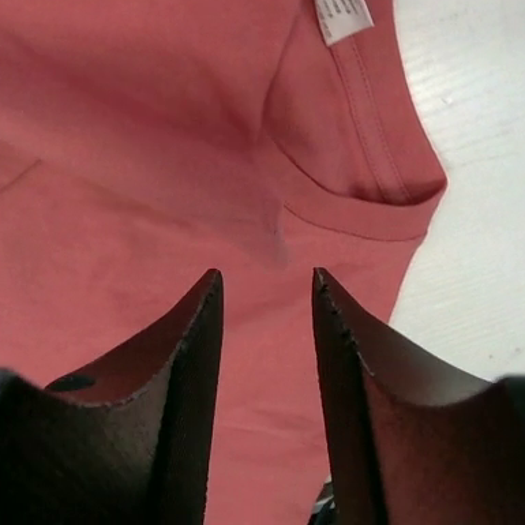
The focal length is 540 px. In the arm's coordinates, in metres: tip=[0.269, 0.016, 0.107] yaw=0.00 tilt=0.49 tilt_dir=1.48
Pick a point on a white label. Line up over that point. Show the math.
White label: pixel (342, 12)
Where the gripper would land: (260, 167)
Gap right in the image ≈ 0.032 m
Gap up in the image ≈ 0.064 m
Image right, in the arm's axes = (cos(yaw), sin(yaw)) = (cos(0.00), sin(0.00)) = (1.000, 0.000)
Image up, in the arm's axes = (-sin(yaw), cos(yaw)) = (0.000, 1.000)
Move = gap right · image right + gap up · image up = 0.032 · (1.000, 0.000) + 0.064 · (0.000, 1.000) = (0.032, 0.064) m
Goal = tip + move = (0.269, 0.016) + (0.032, 0.064) = (0.301, 0.080) m
Length of the move = √(0.032² + 0.064²) = 0.072 m
Lined up to begin with (within 0.02 m)? 0.072 ≥ 0.02, so no
